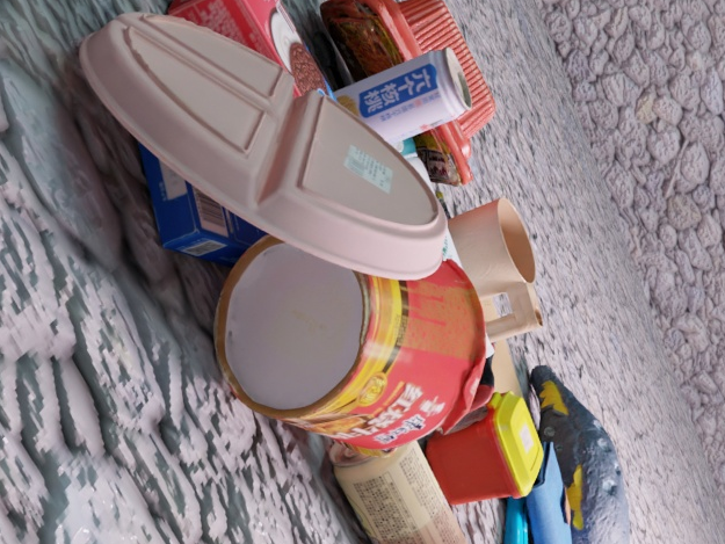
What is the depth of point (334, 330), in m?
0.570
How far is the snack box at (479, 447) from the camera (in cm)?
89.3
